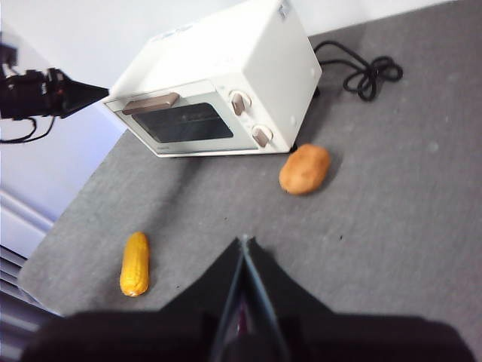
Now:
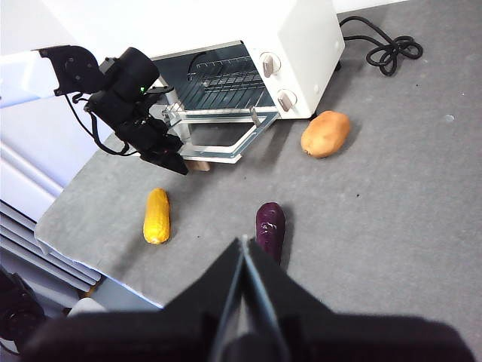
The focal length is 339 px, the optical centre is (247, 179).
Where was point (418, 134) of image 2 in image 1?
[401, 166]
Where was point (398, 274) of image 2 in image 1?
hidden
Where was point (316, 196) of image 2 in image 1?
[298, 239]
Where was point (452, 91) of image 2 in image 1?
[435, 117]
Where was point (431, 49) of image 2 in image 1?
[412, 69]
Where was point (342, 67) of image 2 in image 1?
[321, 93]
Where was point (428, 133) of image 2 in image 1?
[412, 164]
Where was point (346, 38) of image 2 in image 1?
[322, 63]
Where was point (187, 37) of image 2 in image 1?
[155, 76]
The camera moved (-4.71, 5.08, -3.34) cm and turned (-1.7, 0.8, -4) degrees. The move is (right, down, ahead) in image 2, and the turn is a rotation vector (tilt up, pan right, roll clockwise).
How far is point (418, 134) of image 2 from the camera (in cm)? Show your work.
In image 1: (401, 166)
Lens distortion: small
With the camera's turn undone = (401, 166) rotated by (1.7, -0.8, 4) degrees = (396, 167)
Shift in y = 167 - 134 = 33 px
Pixels from centre = 167 - 179 = -12 px
Depth = (focal length * move down - pixels from centre * move ahead) / shift = (339 * 5.08 - (-12) * (-3.34)) / 33 = (1722.12 - 40.08) / 33 = 1682.04 / 33 = 51.0 cm
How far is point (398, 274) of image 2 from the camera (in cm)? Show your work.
In image 1: hidden, so can't triangulate
Depth ≈ 41.1 cm
